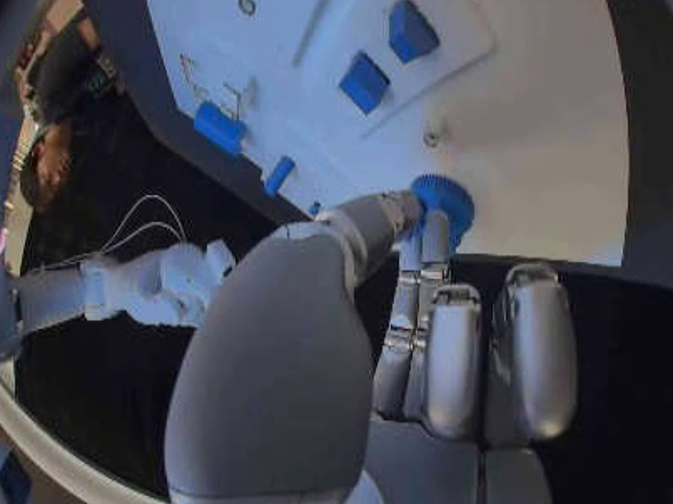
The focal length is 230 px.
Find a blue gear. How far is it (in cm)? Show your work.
Pixel: (441, 194)
Edges: (429, 174), (465, 231)
Size in the image = sqrt((465 - 429)^2 + (231 - 174)^2) = 67 px
Physical size: about 4.7 cm
Distance from the camera = focal length * physical size / size in the image = 230 * 4.7 / 67 = 16.1 cm
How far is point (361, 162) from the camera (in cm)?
19.2
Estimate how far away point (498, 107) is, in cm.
8.9
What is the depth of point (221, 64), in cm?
13.4
